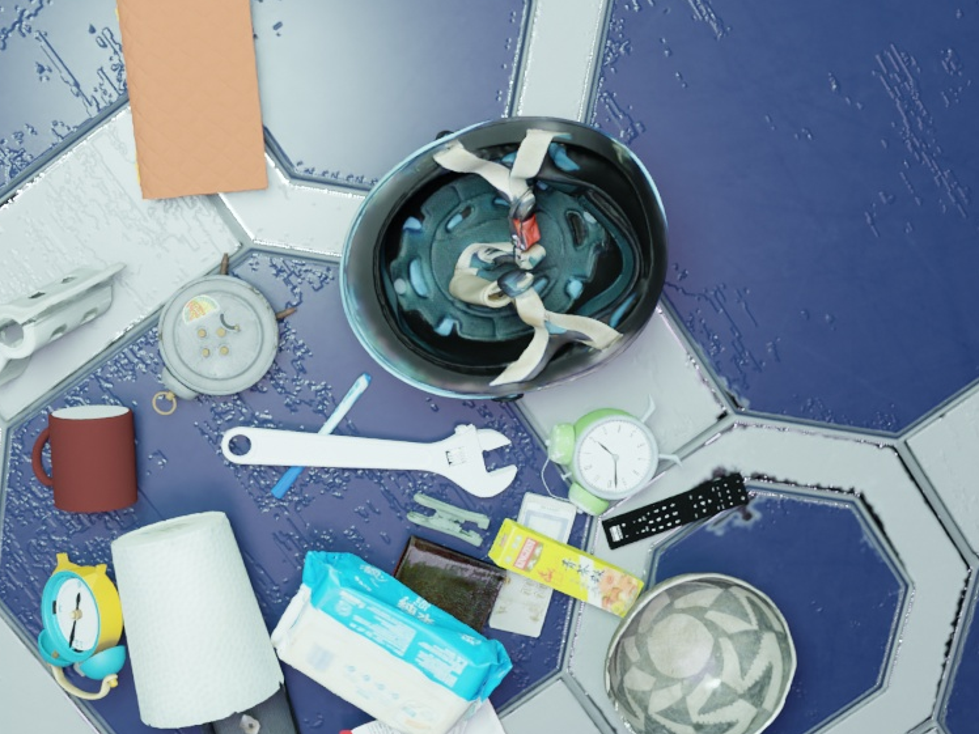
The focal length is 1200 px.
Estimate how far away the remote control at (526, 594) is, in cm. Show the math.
Edges: (552, 497), (511, 632)
True size parallel to the image plane ~ 13.5 cm
Size in the image = sqrt((552 - 511)**2 + (632 - 497)**2) = 141 px
Depth = focal length * true size / size in the image = 1200 * 13.5 / 141 = 114.9 cm
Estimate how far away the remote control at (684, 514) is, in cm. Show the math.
Edges: (606, 536), (745, 485)
True size parallel to the image plane ~ 14.1 cm
Size in the image = sqrt((745 - 606)**2 + (536 - 485)**2) = 148 px
Depth = focal length * true size / size in the image = 1200 * 14.1 / 148 = 114.3 cm
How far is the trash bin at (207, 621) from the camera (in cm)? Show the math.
Edges: (169, 519), (215, 721)
True size parallel to the image plane ~ 18.6 cm
Size in the image = sqrt((215 - 169)**2 + (721 - 519)**2) = 207 px
Depth = focal length * true size / size in the image = 1200 * 18.6 / 207 = 107.8 cm
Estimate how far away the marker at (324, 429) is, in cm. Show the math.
Edges: (369, 375), (274, 498)
True size parallel to the image plane ~ 14.3 cm
Size in the image = sqrt((369 - 274)**2 + (498 - 375)**2) = 155 px
Depth = focal length * true size / size in the image = 1200 * 14.3 / 155 = 110.7 cm
